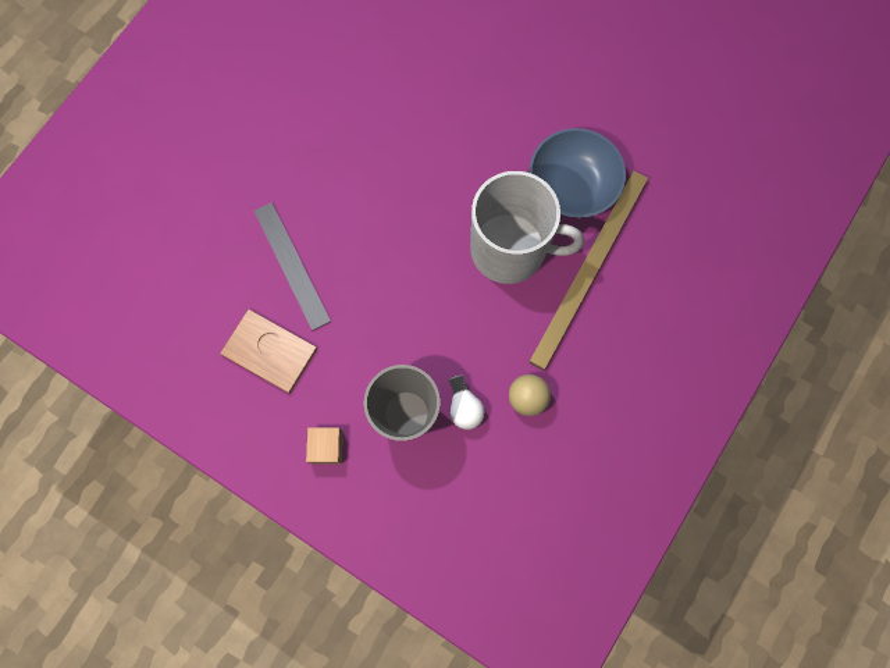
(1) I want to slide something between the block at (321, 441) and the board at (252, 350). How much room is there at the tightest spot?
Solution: About 4.6 centimetres.
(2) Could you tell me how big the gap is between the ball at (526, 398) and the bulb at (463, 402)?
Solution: About 2.7 centimetres.
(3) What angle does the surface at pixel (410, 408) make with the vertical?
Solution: About 90 deg.
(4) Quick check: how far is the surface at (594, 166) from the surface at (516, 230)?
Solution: About 11.7 centimetres.
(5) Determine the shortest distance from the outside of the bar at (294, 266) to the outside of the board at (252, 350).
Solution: About 1.4 centimetres.
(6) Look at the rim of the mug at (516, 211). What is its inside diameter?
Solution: About 7.9 centimetres.
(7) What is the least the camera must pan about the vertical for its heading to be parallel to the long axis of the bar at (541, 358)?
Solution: About 30 deg.
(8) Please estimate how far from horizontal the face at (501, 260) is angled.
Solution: About 89 deg.
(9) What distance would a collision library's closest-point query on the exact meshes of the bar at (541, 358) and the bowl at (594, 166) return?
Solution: About 1.0 centimetres.
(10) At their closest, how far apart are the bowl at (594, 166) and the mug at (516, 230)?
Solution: About 1.3 centimetres.
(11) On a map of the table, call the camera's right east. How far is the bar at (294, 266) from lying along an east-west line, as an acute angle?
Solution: About 63 deg.
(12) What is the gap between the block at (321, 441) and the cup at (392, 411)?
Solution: About 4.0 centimetres.
